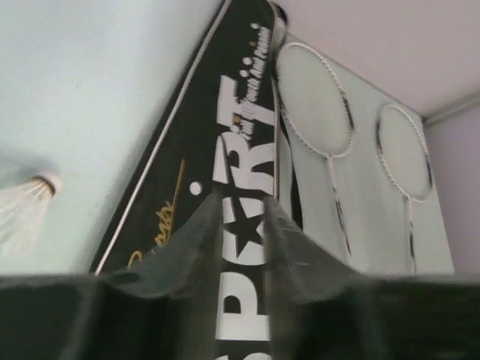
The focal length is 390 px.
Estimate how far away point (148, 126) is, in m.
0.483
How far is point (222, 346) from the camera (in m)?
0.421
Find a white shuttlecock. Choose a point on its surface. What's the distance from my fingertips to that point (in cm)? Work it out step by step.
Where the fingertips would meet: pixel (240, 203), depth: about 14.9 cm
White shuttlecock: pixel (4, 214), depth: about 35.5 cm
Forward = object depth - fingertip depth = 35.5 - 14.9 = 20.6 cm
Right of the fingertips: about -22.2 cm
Down from the fingertips: about 3.5 cm
Straight-line distance = sqrt(forward^2 + right^2 + down^2) = sqrt(20.6^2 + (-22.2)^2 + 3.5^2) = 30.5 cm
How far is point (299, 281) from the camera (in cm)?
7.0
